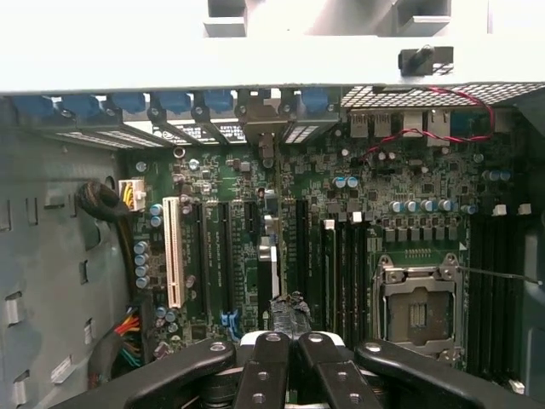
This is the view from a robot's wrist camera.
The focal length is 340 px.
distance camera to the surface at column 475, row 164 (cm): 27.0
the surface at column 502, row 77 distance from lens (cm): 11.7
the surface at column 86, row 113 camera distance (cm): 14.9
